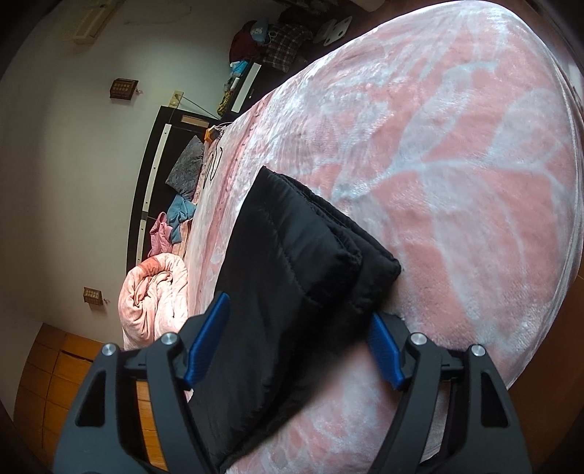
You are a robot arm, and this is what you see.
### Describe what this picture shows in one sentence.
A tilted view of a bedroom shows a crumpled black cloth lying on a pale pink and bluish patterned bed cover, with black gripper fingers in front and more fabric and clutter behind.

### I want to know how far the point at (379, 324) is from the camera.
Roughly 0.09 m.

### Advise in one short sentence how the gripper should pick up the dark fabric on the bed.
Pinch a raised fold of the black cloth and lift gently, without catching the bed cover beneath.

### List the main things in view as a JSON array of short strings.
["black cloth", "patterned bed cover", "pink bundled fabric", "pile of clothes", "pale wall", "brown wooden furniture", "black gripper fingers"]

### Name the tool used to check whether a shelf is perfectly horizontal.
A spirit level.

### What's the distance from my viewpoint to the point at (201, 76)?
Maybe 1.50 m.

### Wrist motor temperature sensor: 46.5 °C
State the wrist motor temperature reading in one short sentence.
The wrist motor temperature is 46.5 °C.

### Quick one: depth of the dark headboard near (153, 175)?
Its depth is about 1.65 m.

